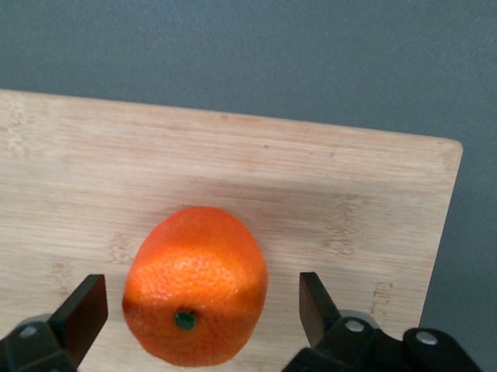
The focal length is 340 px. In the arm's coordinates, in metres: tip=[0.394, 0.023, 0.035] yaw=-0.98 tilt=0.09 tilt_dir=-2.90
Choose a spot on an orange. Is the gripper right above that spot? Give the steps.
Orange: pixel (194, 294)
Going straight down, the gripper lands at: (204, 295)
Error right in the picture ~ -0.001 m
Error up in the picture ~ 0.017 m
Picture right, in the arm's axes = (cos(yaw), sin(yaw)) = (cos(-0.98), sin(-0.98)) = (0.557, -0.830)
Picture up, in the arm's axes = (-sin(yaw), cos(yaw)) = (0.830, 0.557)
Move = error right * picture right + error up * picture up = -0.001 * (0.557, -0.830) + 0.017 * (0.830, 0.557) = (0.014, 0.010) m
Goal = tip + move = (0.394, 0.023) + (0.014, 0.010) = (0.408, 0.033) m
Distance to move = sqrt(0.014**2 + 0.010**2) = 0.017 m
Lined up (within 0.02 m)? 0.017 < 0.02, so yes
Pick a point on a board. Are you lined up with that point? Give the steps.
Board: pixel (60, 182)
Going straight down, the gripper lands at: (204, 295)
Error right in the picture ~ -0.081 m
Error up in the picture ~ 0.052 m
Picture right, in the arm's axes = (cos(yaw), sin(yaw)) = (cos(-0.98), sin(-0.98)) = (0.557, -0.830)
Picture up, in the arm's axes = (-sin(yaw), cos(yaw)) = (0.830, 0.557)
Move = error right * picture right + error up * picture up = -0.081 * (0.557, -0.830) + 0.052 * (0.830, 0.557) = (-0.002, 0.096) m
Goal = tip + move = (0.394, 0.023) + (-0.002, 0.096) = (0.392, 0.119) m
Distance to move = sqrt((-0.002)**2 + 0.096**2) = 0.096 m
Lined up (within 0.02 m)? 0.096 >= 0.02, so no
